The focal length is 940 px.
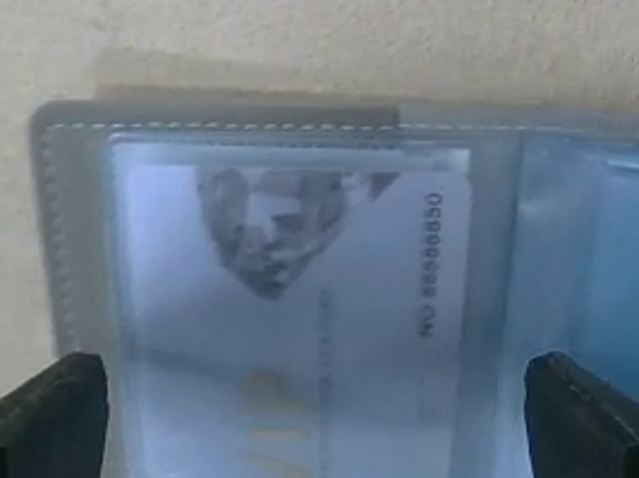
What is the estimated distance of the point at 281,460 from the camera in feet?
0.550

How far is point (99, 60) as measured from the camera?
6.27 inches

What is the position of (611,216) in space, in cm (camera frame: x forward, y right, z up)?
(14.5, 4.5, 0.3)

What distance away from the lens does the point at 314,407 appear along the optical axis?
16.3cm

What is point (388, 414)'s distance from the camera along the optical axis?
162mm

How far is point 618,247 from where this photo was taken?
146 millimetres

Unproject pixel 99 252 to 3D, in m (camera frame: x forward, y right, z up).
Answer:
(0.169, -0.039, -0.002)

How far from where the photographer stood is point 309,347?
0.159 meters

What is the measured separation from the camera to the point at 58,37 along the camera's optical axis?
159 millimetres

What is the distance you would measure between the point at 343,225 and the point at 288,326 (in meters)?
0.020

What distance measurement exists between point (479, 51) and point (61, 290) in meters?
0.089

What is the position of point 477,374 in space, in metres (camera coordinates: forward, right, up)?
(0.158, 0.027, -0.023)

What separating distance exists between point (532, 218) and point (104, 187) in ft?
0.237

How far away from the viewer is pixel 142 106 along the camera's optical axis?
0.161 meters

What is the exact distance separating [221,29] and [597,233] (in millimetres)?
68

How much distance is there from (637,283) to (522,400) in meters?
0.028

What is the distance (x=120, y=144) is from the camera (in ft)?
0.515

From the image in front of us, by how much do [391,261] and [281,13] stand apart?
0.043 meters
